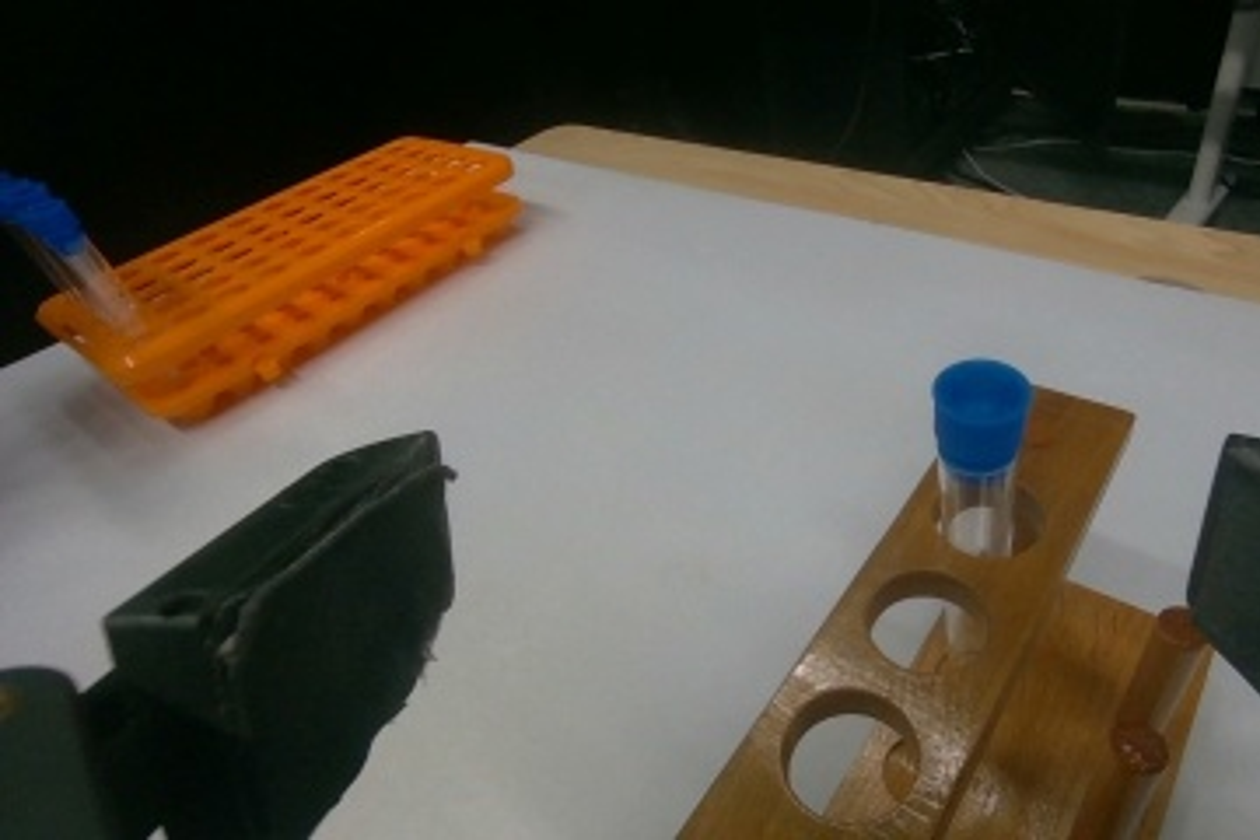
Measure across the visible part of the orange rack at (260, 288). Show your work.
True size ≈ 22.2 cm
Opposite edges: (102, 371), (496, 188)
Size in the image = √((496 - 102)² + (371 - 188)²) = 434 px
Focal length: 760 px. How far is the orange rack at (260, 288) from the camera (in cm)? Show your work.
Distance = focal length × true size / size in the image = 760 × 22.2 / 434 = 38.9 cm
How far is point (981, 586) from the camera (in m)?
0.146
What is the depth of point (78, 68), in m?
0.753
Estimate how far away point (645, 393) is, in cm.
34.9
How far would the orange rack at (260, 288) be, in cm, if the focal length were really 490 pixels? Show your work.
Distance = focal length × true size / size in the image = 490 × 22.2 / 434 = 25.1 cm
